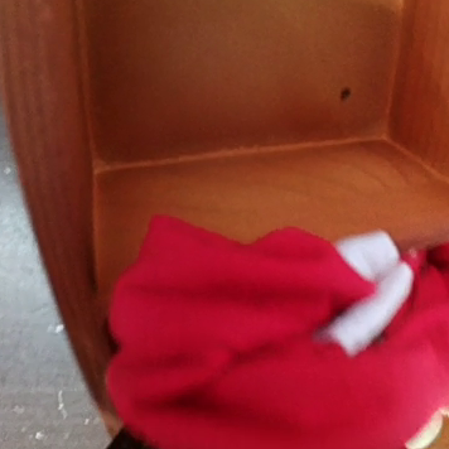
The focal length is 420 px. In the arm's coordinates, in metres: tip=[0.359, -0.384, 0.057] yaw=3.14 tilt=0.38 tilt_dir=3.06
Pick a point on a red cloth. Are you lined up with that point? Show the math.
Red cloth: pixel (223, 379)
Going straight down, the gripper lands at: (207, 290)
Gap right in the image ≈ -0.013 m (measured parallel to the ground, though from here the point appears right of the landing spot)
Gap up in the image ≈ 0.044 m (measured parallel to the ground, though from here the point appears below the landing spot)
Image right, in the arm's axes = (cos(yaw), sin(yaw)) = (cos(3.14), sin(3.14)) = (-1.000, 0.002)
Image up, in the arm's axes = (-sin(yaw), cos(yaw)) = (-0.002, -1.000)
Move = gap right * image right + gap up * image up = -0.013 * (-1.000, 0.002) + 0.044 * (-0.002, -1.000) = (0.013, -0.044) m
Target = tip + move = (0.359, -0.384) + (0.013, -0.044) = (0.372, -0.428) m
Length of the move = sqrt(0.013^2 + (-0.044)^2) = 0.046 m
Lined up (within 0.02 m)? 0.046 >= 0.02, so no
